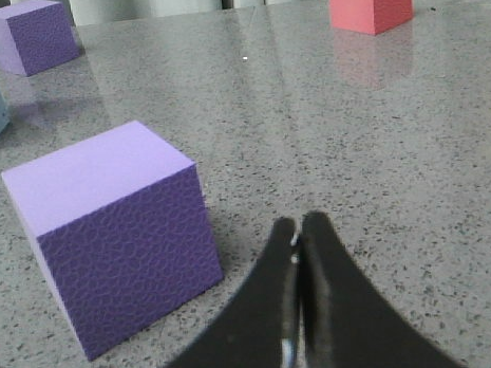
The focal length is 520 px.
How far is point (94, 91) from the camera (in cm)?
46.3
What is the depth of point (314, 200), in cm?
27.7
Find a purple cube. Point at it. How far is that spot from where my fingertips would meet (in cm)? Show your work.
Where the fingertips would meet: at (310, 255), depth ≈ 11.7 cm
Purple cube: at (111, 208), depth ≈ 18.9 cm
Forward = object depth - fingertip depth = 18.9 - 11.7 = 7.2 cm
Right of the fingertips ≈ -7.0 cm
Down from the fingertips ≈ 0.3 cm
Straight-line distance = √(forward² + right² + down²) = √(7.2² + (-7.0)² + 0.3²) = 10.0 cm
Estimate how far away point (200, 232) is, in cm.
21.6
